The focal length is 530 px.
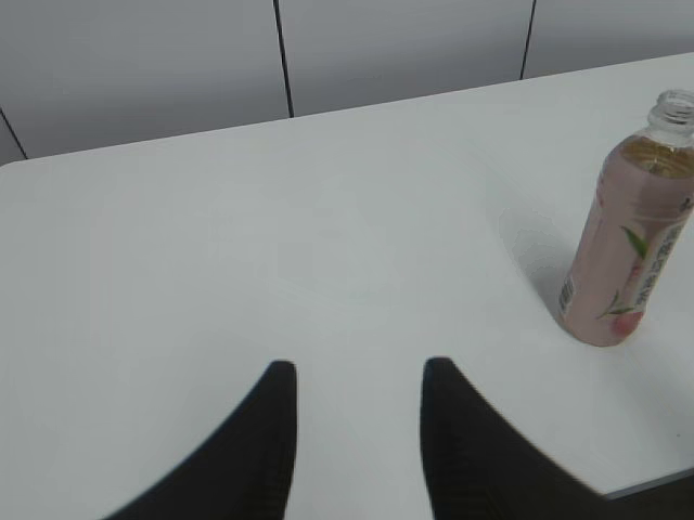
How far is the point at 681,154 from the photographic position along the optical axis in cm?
33.0

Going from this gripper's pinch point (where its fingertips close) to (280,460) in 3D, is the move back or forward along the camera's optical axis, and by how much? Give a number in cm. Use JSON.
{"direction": "back", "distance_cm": 2.2}

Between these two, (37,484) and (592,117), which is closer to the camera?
(37,484)

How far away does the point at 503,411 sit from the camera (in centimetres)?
39.4

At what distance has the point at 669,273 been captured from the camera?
1.582 ft

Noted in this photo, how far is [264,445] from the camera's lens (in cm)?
8.6

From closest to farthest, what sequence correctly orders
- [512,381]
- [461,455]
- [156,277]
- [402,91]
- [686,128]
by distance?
[461,455] → [686,128] → [512,381] → [156,277] → [402,91]

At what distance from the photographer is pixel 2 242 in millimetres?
559

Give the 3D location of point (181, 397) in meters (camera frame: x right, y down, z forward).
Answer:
(-0.128, 0.120, 0.415)

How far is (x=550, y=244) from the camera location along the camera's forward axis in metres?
0.519

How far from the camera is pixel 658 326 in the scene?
441mm

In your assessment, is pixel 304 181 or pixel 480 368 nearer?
pixel 480 368

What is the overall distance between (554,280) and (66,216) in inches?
19.92

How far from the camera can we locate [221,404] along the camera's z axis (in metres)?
0.409

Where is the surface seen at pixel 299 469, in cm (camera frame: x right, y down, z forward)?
(-3.2, 15.7, 37.0)

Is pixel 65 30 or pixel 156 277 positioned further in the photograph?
pixel 65 30

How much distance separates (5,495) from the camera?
0.367 meters

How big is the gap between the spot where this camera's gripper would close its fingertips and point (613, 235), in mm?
303

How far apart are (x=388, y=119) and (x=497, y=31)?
0.698 feet

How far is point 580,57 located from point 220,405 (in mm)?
706

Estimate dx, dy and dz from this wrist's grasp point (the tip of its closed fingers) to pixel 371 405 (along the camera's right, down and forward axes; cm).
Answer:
(1.6, 8.8, 28.2)

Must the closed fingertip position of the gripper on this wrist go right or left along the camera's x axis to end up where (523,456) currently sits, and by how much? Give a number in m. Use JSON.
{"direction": "right", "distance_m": 0.024}

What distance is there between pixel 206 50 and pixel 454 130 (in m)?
0.337

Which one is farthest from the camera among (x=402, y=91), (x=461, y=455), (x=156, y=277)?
(x=402, y=91)

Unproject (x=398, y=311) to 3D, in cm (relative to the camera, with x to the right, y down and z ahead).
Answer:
(4.5, 6.1, 46.6)

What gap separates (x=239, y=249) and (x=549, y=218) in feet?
1.036

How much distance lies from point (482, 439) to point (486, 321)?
0.383m
